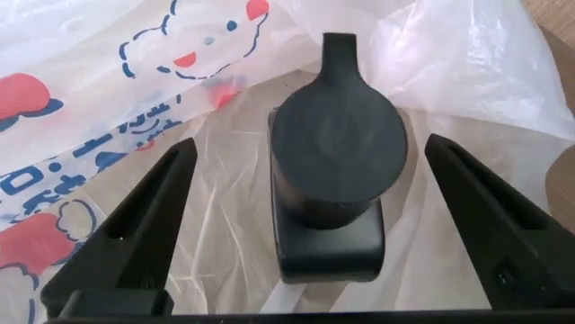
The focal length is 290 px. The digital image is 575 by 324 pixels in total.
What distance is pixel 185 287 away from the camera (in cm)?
17.5

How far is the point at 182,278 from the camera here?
177 mm

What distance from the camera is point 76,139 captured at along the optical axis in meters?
0.144

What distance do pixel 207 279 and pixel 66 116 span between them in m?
0.114

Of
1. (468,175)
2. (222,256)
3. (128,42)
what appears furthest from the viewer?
(222,256)

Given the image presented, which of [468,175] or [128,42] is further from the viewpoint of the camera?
[128,42]

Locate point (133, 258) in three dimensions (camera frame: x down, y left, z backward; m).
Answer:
(0.023, 0.036, -0.070)

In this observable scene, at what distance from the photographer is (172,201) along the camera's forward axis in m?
0.094

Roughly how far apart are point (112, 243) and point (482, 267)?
102mm

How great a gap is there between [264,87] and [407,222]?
5.25 inches

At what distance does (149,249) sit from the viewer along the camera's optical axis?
7.8 centimetres

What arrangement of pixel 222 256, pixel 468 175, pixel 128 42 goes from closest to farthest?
pixel 468 175 → pixel 128 42 → pixel 222 256

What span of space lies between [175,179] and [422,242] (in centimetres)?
15.5

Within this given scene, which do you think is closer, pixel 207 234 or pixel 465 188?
pixel 465 188

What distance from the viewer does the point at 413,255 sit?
178 mm

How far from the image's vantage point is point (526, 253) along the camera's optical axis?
0.068m

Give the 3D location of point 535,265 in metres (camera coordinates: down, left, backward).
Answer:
(0.024, -0.057, -0.066)

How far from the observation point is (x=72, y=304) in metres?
0.057

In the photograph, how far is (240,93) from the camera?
0.212m

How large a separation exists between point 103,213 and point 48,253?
0.037m

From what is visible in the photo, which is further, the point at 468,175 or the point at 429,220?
the point at 429,220

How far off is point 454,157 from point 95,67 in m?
0.146

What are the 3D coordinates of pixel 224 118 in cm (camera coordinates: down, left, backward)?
(-3.0, 4.2, -20.6)
